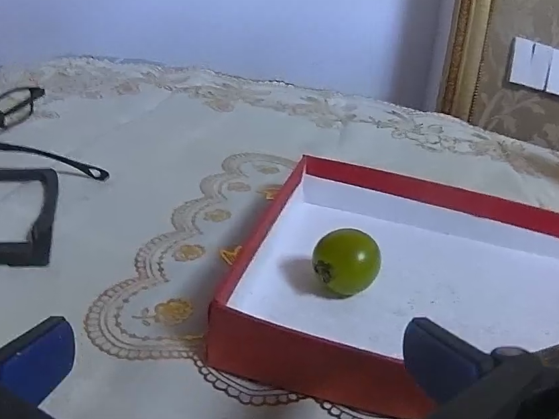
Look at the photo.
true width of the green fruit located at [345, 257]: 3.4cm
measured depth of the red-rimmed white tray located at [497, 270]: 28.9cm
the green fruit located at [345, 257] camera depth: 24.2cm
